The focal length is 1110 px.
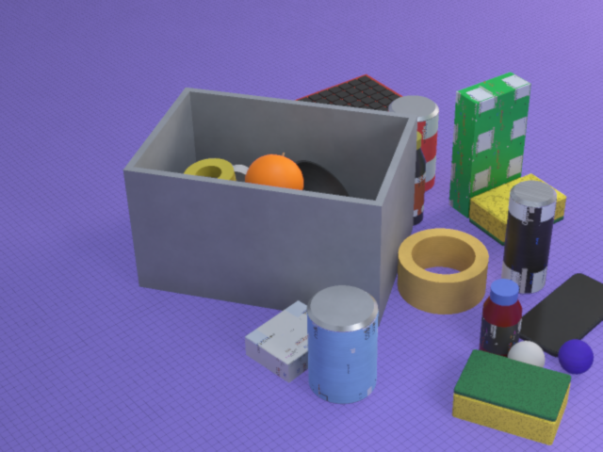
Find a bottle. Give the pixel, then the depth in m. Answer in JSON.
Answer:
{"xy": [500, 318], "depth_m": 1.196}

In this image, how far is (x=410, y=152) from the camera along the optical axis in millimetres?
1331

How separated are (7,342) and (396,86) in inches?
30.31

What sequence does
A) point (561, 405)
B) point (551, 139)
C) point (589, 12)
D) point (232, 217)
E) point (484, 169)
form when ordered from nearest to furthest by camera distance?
point (561, 405), point (232, 217), point (484, 169), point (551, 139), point (589, 12)

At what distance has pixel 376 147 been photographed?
137.8 cm

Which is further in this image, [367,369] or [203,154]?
[203,154]

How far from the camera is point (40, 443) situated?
115.2 centimetres

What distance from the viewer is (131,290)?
135.5 cm

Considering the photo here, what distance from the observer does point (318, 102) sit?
168.8cm

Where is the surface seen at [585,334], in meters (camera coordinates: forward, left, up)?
(1.264, -0.323, -0.124)

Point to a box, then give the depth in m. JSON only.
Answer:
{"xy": [488, 137], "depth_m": 1.403}

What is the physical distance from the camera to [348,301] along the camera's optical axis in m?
1.156

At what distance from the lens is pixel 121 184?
1547mm

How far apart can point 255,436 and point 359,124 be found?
421 millimetres

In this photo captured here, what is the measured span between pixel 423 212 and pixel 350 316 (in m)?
0.357

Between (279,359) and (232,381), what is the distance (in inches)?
2.35

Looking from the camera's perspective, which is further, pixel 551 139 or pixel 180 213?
pixel 551 139

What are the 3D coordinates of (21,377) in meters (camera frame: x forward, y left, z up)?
(1.234, 0.311, -0.168)

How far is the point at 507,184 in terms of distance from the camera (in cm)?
145.7
